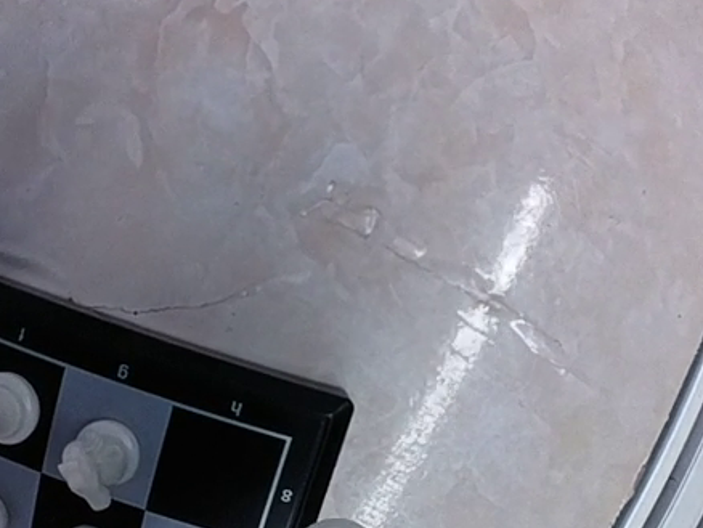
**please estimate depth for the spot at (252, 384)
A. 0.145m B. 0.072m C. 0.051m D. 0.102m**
A

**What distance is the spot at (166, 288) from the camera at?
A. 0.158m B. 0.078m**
A

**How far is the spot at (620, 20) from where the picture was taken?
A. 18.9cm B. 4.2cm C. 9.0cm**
A

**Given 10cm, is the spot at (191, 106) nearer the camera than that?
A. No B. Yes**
A

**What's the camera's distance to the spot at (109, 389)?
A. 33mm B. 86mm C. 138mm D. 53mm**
C

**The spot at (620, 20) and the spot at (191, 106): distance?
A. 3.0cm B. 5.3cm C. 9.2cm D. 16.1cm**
D

